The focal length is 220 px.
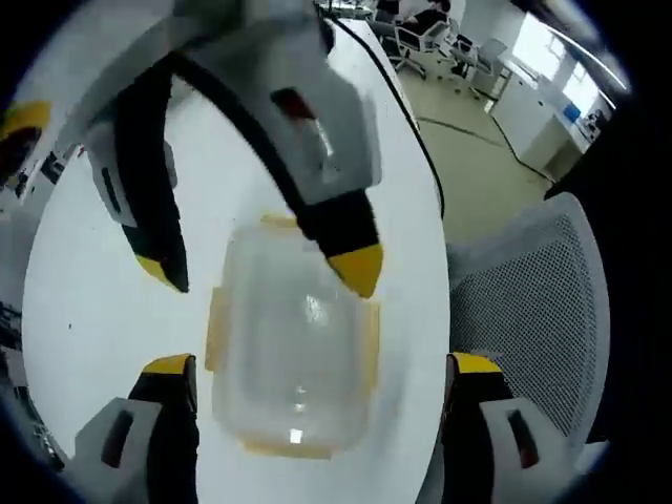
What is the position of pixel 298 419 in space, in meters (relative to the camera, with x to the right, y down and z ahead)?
(-0.031, 0.164, 0.173)

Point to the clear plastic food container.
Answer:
[289, 352]

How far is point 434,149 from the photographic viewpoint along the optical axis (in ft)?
4.452

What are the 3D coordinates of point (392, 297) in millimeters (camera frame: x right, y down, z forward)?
(64, 46, 222)

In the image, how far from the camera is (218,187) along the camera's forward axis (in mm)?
261

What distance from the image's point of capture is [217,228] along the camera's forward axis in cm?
24.0

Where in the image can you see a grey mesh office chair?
[530,315]

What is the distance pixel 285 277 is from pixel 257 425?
16.3 cm

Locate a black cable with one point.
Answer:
[406, 112]

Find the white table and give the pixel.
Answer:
(84, 315)

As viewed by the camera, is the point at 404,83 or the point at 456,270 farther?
the point at 404,83

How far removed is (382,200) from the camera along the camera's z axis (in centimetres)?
26.4

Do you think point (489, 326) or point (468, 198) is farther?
point (468, 198)

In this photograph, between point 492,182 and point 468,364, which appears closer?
point 468,364

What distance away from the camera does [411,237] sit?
24.8cm

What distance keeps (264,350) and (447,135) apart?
76.00 inches

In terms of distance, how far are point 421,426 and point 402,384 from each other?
6.3cm

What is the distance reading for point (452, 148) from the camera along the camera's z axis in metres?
1.394

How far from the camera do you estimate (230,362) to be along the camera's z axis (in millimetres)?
189

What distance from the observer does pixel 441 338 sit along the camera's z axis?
0.209 meters

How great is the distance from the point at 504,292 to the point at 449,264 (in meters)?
0.083
